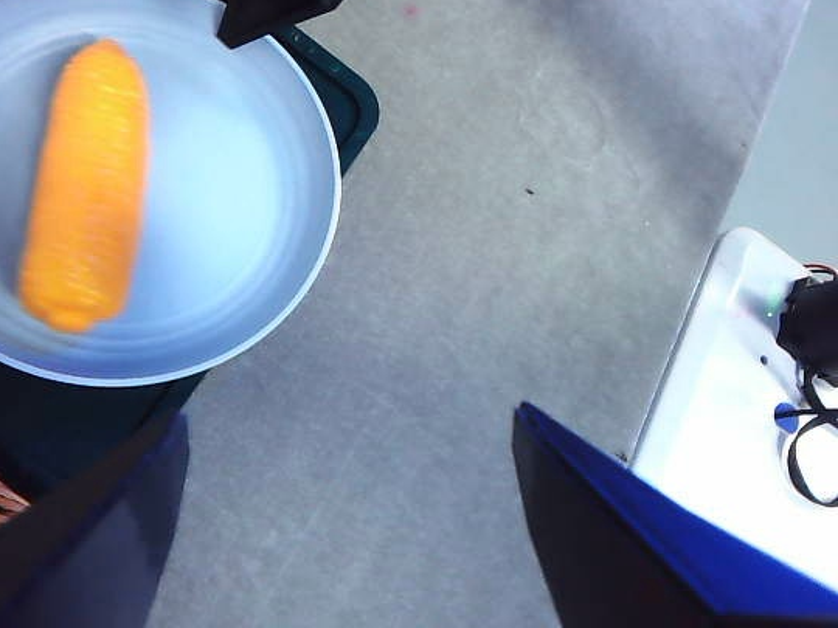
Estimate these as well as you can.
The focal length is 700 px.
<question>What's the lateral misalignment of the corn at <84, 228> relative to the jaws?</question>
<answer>11.5 centimeters to the left</answer>
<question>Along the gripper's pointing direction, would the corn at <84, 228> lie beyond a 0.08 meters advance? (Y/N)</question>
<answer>Y</answer>
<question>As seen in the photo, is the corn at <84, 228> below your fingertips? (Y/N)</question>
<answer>N</answer>
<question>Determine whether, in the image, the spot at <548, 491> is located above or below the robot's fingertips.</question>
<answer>below</answer>
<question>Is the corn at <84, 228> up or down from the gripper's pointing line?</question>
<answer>down</answer>
